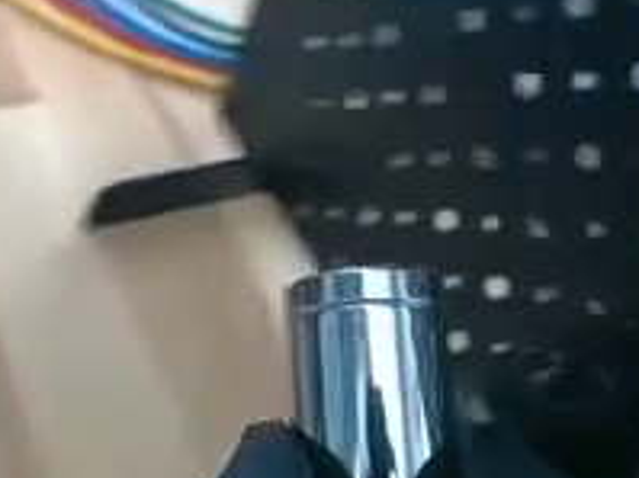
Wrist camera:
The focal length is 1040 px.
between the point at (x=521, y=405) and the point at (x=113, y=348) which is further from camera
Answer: The point at (x=113, y=348) is further away.
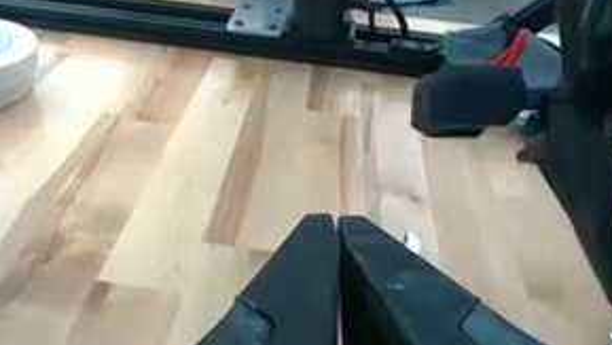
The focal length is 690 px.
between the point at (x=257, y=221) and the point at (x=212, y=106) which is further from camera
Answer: The point at (x=212, y=106) is further away.
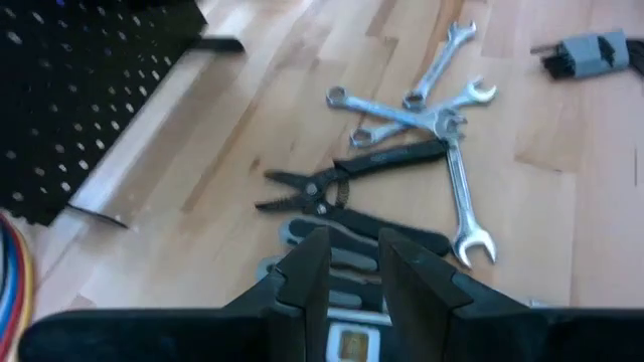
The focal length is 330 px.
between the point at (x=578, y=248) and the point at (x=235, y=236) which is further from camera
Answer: The point at (x=235, y=236) is further away.
